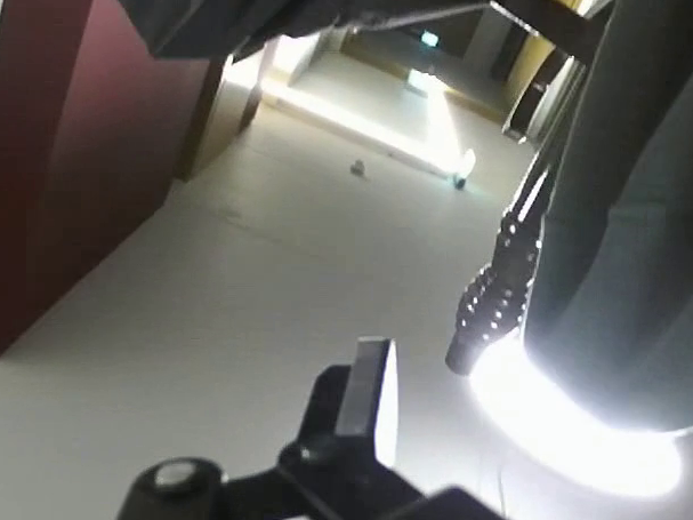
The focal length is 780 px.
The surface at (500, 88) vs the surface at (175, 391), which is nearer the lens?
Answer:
Looks like the surface at (175, 391).
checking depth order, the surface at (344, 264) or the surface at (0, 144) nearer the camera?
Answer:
The surface at (0, 144).
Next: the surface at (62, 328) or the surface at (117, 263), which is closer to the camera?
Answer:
Pretty sure it's the surface at (62, 328).
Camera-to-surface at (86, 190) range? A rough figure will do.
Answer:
Estimated at 2.3 m.
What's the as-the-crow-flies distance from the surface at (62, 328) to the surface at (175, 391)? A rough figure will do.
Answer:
Best guess: 0.4 m.
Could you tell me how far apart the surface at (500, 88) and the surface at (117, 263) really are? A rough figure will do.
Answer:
My estimate is 6.0 m.
